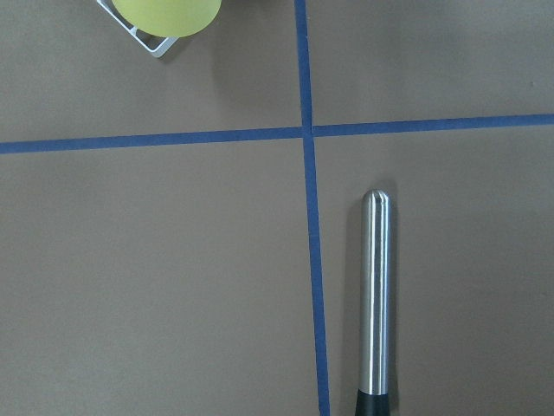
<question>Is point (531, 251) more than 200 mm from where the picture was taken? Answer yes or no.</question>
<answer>Yes</answer>
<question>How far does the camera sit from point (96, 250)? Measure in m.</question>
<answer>0.356</answer>
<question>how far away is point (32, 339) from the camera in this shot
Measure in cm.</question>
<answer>35.6</answer>
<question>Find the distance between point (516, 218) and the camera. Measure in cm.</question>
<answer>36.4</answer>
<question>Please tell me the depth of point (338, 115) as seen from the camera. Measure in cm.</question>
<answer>35.9</answer>
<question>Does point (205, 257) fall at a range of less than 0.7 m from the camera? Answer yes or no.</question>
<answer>Yes</answer>
